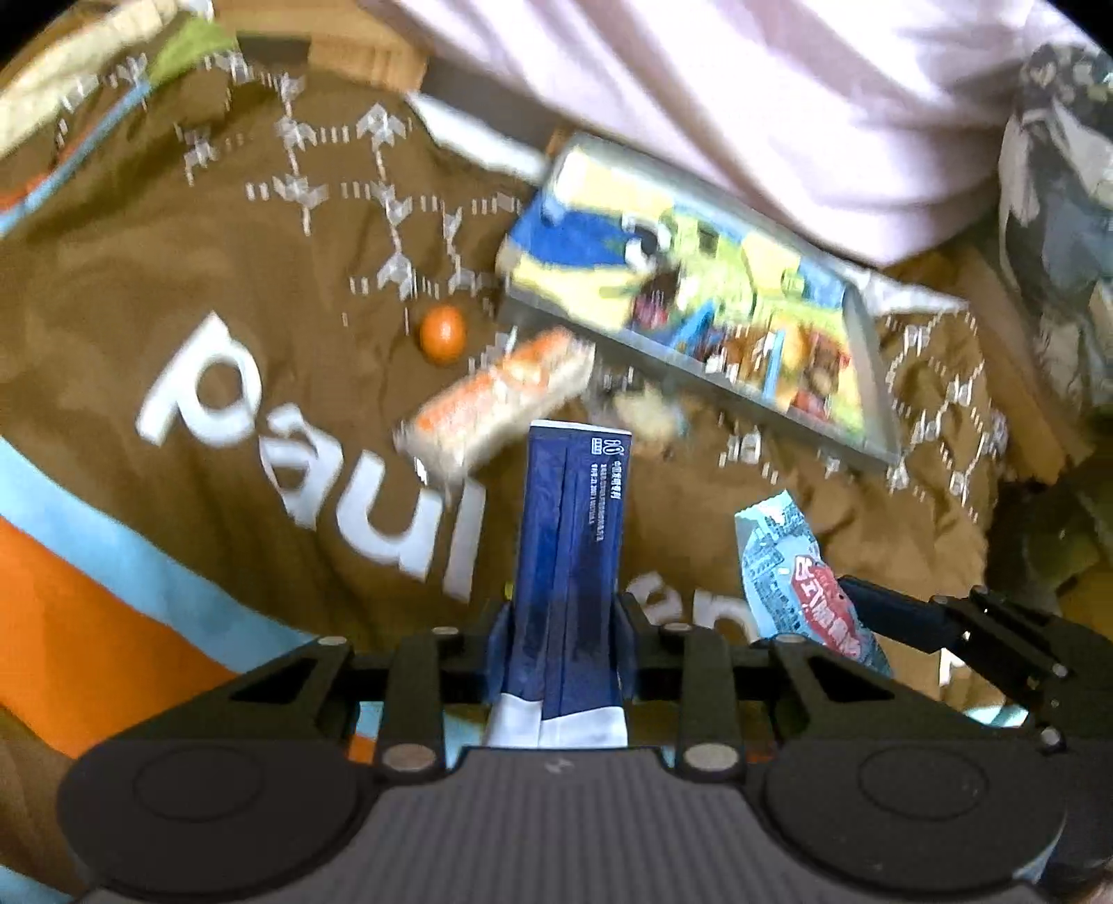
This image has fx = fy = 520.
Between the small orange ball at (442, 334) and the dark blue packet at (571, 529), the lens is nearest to the dark blue packet.
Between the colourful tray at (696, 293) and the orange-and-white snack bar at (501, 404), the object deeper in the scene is the colourful tray.
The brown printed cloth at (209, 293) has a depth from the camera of 19.3 centimeters.
